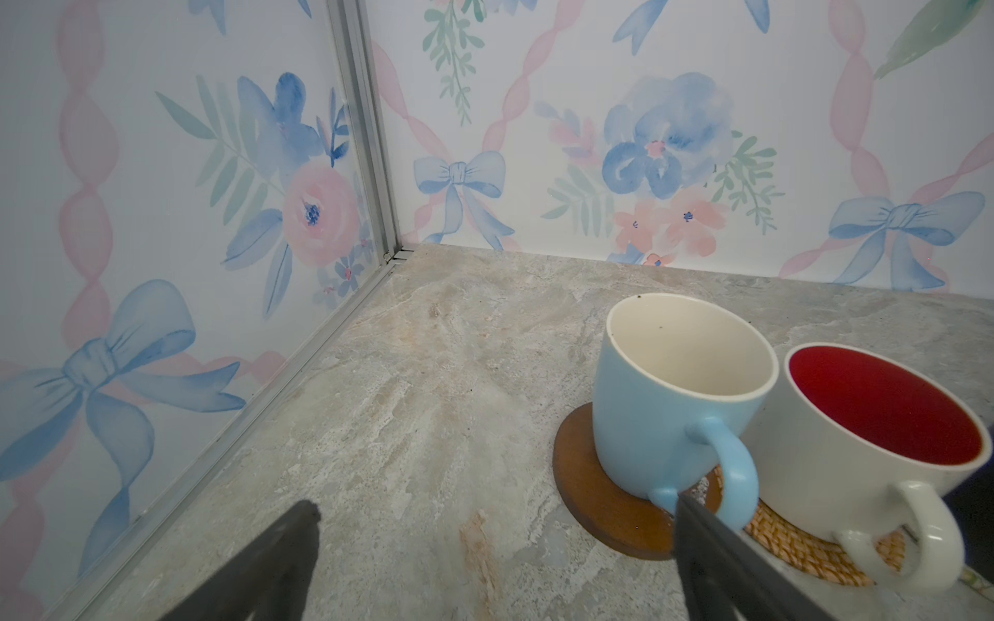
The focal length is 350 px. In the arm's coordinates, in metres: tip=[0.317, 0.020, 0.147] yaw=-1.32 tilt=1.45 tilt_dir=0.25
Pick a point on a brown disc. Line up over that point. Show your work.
Brown disc: pixel (629, 525)
Spot straight below the gripper: below the picture
Error right in the picture: about 0.086 m
Error up in the picture: about 0.061 m
Picture right, in the arm's axes = (cos(yaw), sin(yaw)) = (cos(-1.32), sin(-1.32)) = (0.248, -0.969)
Picture up, in the arm's axes = (-sin(yaw), cos(yaw)) = (0.969, 0.248)
Move = error right * picture right + error up * picture up = 0.086 * (0.248, -0.969) + 0.061 * (0.969, 0.248) = (0.080, -0.068) m
Goal = tip + move = (0.317, 0.020) + (0.080, -0.068) = (0.397, -0.048) m
Length of the move = sqrt(0.080^2 + (-0.068)^2) = 0.105 m
Lined up to begin with (within 0.02 m)? 0.105 >= 0.02, so no
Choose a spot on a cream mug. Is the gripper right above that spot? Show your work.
Cream mug: pixel (826, 441)
Spot straight below the gripper: below the picture
Error right in the picture: about 0.178 m
Error up in the picture: about 0.066 m
Picture right, in the arm's axes = (cos(yaw), sin(yaw)) = (cos(-1.32), sin(-1.32)) = (0.248, -0.969)
Picture up, in the arm's axes = (-sin(yaw), cos(yaw)) = (0.969, 0.248)
Move = error right * picture right + error up * picture up = 0.178 * (0.248, -0.969) + 0.066 * (0.969, 0.248) = (0.108, -0.156) m
Goal = tip + move = (0.317, 0.020) + (0.108, -0.156) = (0.425, -0.136) m
Length of the move = sqrt(0.108^2 + (-0.156)^2) = 0.190 m
Lined up (within 0.02 m)? 0.190 >= 0.02, so no
